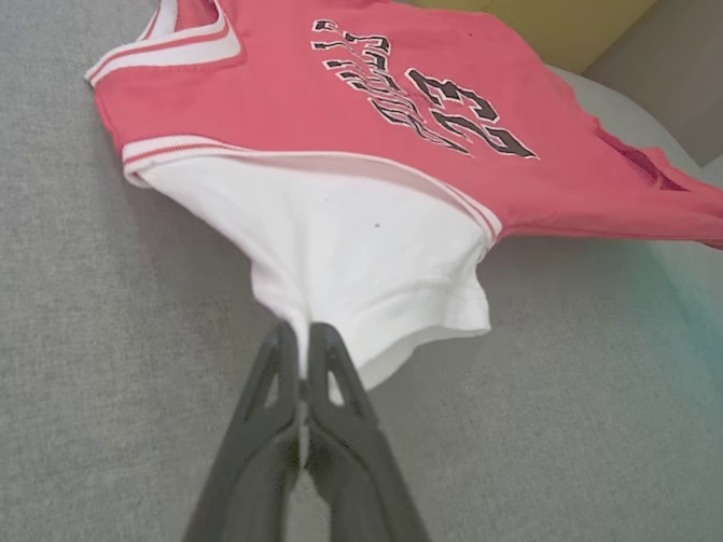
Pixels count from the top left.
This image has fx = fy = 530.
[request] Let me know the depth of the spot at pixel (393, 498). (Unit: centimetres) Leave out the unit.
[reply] 6.8
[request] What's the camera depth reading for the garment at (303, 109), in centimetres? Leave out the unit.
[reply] 26.1
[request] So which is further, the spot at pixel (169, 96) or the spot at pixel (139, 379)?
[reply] spot at pixel (169, 96)
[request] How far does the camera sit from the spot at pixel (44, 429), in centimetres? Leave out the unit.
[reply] 15.4
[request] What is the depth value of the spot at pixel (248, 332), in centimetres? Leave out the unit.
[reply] 21.0
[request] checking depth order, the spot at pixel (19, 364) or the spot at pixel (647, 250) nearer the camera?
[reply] spot at pixel (19, 364)
